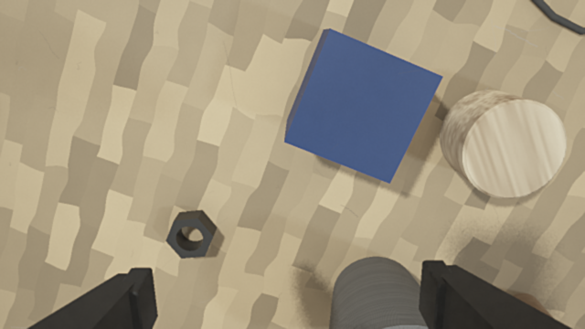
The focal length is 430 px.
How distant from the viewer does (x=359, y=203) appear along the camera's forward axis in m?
0.270

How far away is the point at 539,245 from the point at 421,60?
0.143 meters

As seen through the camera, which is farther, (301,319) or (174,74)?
(301,319)

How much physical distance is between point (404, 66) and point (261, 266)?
6.27 inches

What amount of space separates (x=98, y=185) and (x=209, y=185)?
6.9 cm

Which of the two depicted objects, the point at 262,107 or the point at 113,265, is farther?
the point at 113,265

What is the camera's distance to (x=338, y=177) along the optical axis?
26.5 centimetres

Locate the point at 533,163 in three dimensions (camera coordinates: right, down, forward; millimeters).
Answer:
(122, -1, 220)

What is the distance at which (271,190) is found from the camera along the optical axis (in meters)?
0.268

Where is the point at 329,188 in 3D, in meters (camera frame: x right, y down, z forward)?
(0.023, 0.015, 0.268)

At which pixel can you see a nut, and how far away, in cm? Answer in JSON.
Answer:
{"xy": [186, 244], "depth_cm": 27.2}

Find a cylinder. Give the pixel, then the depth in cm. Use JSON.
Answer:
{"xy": [503, 143], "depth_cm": 21.7}

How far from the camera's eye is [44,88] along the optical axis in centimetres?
25.2

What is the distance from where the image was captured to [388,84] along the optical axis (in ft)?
0.639

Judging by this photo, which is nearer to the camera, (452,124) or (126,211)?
(452,124)

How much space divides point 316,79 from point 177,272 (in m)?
0.167

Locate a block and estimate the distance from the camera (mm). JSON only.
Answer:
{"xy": [359, 105], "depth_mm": 198}

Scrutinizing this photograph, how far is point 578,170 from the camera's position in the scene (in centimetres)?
26.2

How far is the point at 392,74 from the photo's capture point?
0.634ft

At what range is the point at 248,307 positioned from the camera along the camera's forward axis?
0.293 metres
